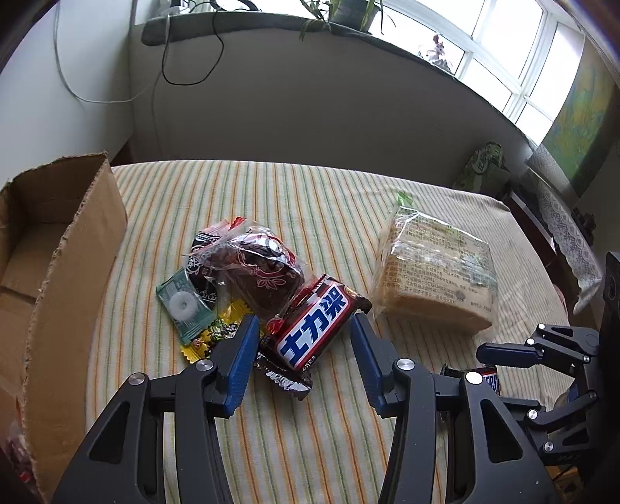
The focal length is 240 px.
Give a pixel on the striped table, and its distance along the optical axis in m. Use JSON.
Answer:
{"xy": [310, 202], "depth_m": 0.212}

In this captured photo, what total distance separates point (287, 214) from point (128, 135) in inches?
22.75

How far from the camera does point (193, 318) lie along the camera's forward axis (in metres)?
0.124

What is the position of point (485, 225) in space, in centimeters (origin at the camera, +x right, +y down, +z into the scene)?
(26.9, -4.8, 28.1)

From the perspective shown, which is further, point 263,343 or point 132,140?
point 132,140

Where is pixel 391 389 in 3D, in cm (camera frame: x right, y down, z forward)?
(2.9, 4.4, 6.7)

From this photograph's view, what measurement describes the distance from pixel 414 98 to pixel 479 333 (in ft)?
2.096

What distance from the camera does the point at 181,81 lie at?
389 mm

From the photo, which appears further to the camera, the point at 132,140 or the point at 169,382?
the point at 132,140

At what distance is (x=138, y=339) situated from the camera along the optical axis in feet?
0.364

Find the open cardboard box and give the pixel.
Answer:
(58,264)

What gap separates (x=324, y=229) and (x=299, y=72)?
47.9 cm

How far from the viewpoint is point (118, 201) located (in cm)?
12.9

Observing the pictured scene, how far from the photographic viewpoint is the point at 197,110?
45.9 cm

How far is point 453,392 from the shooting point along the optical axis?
0.201 feet

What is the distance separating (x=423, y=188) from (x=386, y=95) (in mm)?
409

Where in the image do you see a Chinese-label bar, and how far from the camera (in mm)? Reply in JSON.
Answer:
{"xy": [314, 330], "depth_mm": 122}

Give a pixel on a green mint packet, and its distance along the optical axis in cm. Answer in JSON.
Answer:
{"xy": [184, 306], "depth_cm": 12.6}

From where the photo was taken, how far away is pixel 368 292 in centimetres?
16.9

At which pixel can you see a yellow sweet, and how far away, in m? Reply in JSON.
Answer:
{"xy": [211, 337], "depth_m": 0.118}

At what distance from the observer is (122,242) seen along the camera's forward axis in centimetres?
14.4
